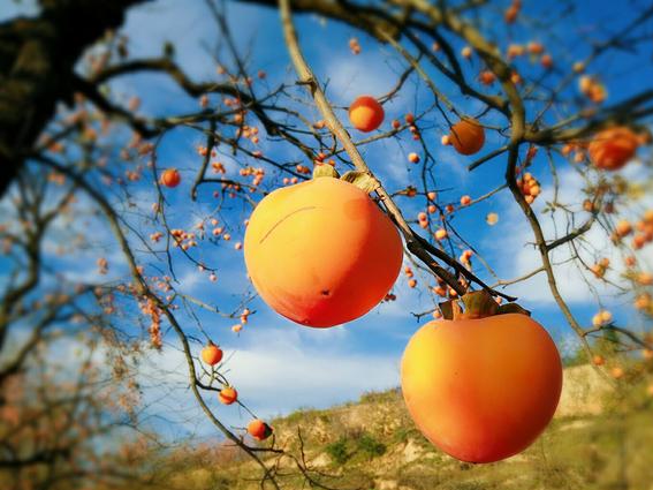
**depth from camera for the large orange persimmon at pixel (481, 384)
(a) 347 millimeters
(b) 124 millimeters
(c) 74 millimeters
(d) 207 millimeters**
(d) 207 millimeters

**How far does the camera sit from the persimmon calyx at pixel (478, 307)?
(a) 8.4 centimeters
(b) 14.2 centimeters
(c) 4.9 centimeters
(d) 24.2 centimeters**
(d) 24.2 centimeters

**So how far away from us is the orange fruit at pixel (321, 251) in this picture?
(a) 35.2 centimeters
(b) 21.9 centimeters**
(b) 21.9 centimeters

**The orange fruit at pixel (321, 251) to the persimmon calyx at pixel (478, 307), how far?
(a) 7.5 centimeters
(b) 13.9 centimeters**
(a) 7.5 centimeters

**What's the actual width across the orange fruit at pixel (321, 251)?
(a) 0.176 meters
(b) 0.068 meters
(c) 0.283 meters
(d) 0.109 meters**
(b) 0.068 meters

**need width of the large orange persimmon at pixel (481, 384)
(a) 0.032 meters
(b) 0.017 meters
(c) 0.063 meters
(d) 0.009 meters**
(c) 0.063 meters

